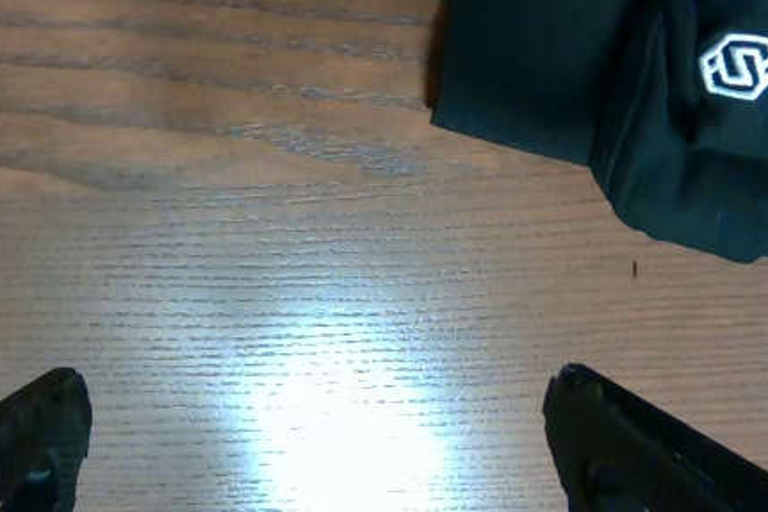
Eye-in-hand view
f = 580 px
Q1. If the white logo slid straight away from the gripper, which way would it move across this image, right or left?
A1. right

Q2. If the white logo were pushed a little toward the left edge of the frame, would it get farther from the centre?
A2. no

